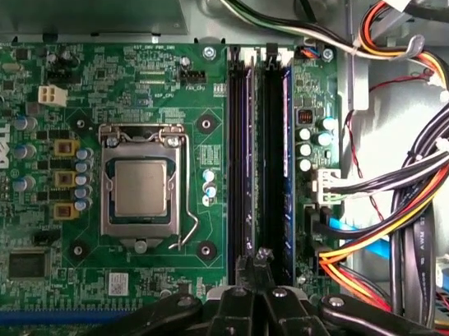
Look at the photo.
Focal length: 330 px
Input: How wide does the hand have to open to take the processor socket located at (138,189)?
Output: 2.9 centimeters
